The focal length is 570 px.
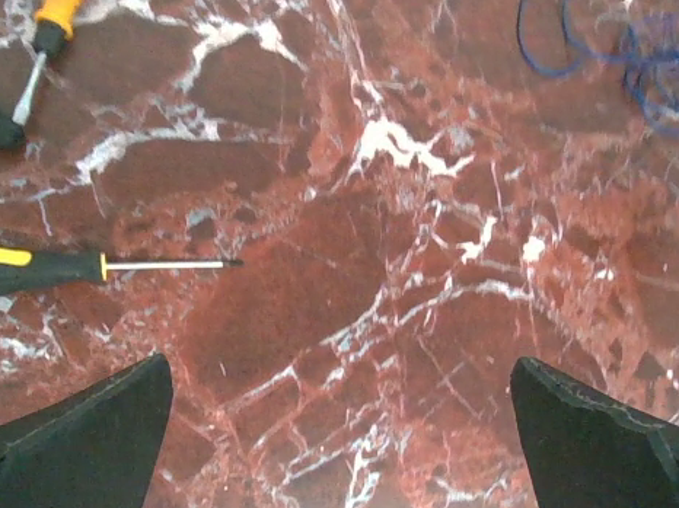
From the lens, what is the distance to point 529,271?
40.0 cm

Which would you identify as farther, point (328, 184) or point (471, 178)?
point (471, 178)

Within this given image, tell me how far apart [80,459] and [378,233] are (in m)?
0.282

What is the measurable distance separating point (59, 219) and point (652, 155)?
0.439m

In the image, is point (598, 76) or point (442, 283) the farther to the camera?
point (598, 76)

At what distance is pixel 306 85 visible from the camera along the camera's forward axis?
375 millimetres

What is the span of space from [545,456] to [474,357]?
10.00 inches

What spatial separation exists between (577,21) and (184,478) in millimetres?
448

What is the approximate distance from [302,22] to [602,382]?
0.324 metres

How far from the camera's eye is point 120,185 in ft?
1.056

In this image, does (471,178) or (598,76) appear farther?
(598,76)

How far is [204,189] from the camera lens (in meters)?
0.337

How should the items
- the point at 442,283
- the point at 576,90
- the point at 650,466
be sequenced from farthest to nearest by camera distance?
the point at 576,90 → the point at 442,283 → the point at 650,466

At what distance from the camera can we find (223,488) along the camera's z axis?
11.91 inches

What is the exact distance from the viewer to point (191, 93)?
0.348 m

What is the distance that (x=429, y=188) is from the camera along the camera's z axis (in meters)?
0.388

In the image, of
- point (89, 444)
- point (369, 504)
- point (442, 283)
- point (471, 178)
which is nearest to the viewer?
point (89, 444)

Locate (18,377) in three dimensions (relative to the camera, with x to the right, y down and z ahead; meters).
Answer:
(-0.162, 0.063, 0.283)

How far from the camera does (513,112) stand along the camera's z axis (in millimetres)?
427

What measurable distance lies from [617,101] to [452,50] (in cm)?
15.2

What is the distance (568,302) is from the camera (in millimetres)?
406

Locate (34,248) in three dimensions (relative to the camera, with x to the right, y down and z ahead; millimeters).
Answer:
(-161, -3, 300)

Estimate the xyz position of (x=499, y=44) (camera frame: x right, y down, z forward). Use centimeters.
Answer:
(12.0, -15.7, 43.7)
